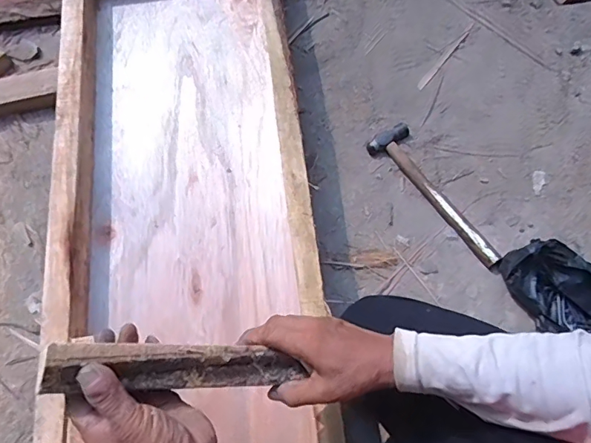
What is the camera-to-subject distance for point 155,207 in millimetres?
760

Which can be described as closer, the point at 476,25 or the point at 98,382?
the point at 98,382

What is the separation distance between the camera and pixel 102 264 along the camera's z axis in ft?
2.44

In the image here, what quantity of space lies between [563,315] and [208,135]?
25.17 inches

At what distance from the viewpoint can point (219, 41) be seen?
0.86 meters

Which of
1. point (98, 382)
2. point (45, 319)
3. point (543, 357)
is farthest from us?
point (45, 319)

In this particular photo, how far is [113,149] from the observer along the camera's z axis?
79.9cm

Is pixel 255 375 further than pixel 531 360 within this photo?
Yes

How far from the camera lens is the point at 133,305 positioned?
0.70 meters

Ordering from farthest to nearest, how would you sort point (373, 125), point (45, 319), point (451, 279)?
point (373, 125)
point (451, 279)
point (45, 319)

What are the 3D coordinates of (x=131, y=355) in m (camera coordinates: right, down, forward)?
(-0.139, 0.114, 0.393)

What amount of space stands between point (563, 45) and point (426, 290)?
0.55 meters

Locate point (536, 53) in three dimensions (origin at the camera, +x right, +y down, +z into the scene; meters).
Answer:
(0.459, -0.319, 0.880)

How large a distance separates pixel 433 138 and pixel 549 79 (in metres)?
0.25

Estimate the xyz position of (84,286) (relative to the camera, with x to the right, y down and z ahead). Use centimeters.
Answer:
(-32.5, 10.0, 70.9)

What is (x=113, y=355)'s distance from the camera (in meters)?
0.38

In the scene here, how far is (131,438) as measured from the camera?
35.5 centimetres

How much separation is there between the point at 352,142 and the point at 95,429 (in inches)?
24.04

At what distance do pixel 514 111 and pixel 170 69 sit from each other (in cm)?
63.3

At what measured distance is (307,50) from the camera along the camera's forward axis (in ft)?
2.95

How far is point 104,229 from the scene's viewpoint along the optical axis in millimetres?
762

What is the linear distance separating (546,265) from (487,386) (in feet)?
1.21

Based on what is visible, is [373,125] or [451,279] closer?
[451,279]
